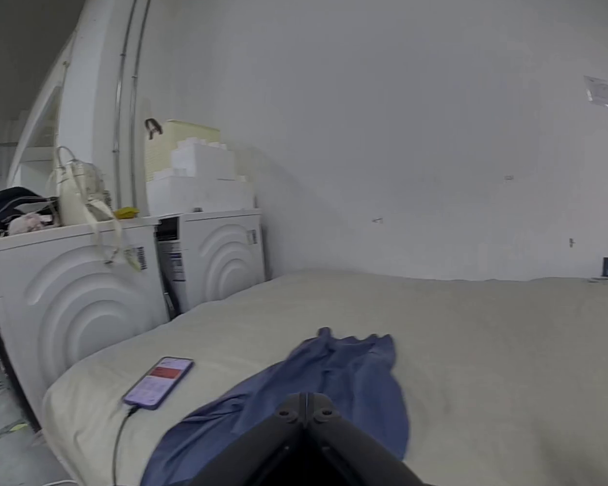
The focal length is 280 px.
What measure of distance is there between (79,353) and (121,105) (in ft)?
5.45

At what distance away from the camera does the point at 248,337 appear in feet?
2.03

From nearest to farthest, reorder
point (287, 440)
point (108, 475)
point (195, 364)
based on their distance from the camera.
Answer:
1. point (287, 440)
2. point (108, 475)
3. point (195, 364)

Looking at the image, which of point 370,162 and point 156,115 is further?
point 156,115

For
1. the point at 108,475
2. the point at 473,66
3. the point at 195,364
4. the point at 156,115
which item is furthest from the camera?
the point at 156,115

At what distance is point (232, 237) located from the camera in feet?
3.98

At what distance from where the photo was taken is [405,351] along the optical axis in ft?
1.66

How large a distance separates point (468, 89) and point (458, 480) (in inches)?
56.75

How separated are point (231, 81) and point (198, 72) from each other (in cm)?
36.8

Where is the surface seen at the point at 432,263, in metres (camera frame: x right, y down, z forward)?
(0.604, 0.086, 1.202)

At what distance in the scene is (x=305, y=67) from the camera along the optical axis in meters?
1.36

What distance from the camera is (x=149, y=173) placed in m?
1.28

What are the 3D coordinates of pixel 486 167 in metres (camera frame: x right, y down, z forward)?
(0.820, -0.366, 1.051)

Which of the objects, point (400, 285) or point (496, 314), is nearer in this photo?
point (496, 314)

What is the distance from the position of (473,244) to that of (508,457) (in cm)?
107.8

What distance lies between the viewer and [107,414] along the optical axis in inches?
12.76

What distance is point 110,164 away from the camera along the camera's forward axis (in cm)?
143.8

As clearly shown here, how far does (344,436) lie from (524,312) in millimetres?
848

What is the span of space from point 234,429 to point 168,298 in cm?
75.0

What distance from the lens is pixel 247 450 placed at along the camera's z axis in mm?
62

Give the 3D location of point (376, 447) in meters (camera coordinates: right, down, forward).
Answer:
(0.021, 0.059, 0.063)

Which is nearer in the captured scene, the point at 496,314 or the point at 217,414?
the point at 217,414

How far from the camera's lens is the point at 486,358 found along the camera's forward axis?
432 mm
